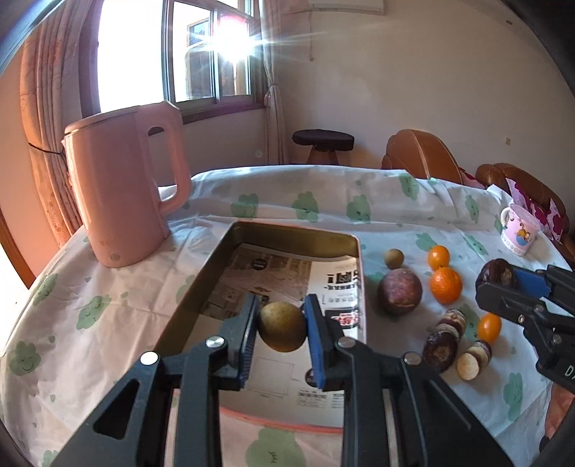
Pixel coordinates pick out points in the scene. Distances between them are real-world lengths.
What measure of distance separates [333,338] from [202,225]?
0.293 metres

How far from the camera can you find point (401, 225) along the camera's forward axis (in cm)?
33.0

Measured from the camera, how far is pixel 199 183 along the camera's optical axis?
0.356 metres

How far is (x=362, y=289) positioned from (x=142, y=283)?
25.5 centimetres

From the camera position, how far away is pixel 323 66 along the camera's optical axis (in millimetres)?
1743

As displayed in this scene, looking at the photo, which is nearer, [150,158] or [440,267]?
[440,267]

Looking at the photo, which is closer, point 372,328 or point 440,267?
point 372,328

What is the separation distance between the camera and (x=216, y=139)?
1.447 m

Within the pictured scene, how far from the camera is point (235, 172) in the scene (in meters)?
0.373

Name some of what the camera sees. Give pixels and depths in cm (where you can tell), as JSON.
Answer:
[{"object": "cloth", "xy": [89, 298]}, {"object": "dark stool", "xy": [323, 142], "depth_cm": 179.8}, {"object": "open metal tin", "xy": [288, 229], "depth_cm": 25.6}, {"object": "purple passion fruit", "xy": [398, 292], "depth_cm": 18.4}, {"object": "pink kettle", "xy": [126, 194], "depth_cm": 23.1}, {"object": "small yellow-brown round fruit", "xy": [282, 327], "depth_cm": 9.8}]

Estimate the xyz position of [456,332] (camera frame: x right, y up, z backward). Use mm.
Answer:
(167, -83, -146)

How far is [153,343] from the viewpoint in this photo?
17.5 centimetres

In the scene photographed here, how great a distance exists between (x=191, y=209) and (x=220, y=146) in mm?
1386

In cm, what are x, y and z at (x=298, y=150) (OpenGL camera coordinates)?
(19.4, 105.7, -227.8)

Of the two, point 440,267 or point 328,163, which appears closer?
point 440,267

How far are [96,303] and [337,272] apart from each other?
31.3 cm

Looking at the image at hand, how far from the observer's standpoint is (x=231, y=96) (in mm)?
1540

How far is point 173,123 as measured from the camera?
228 mm
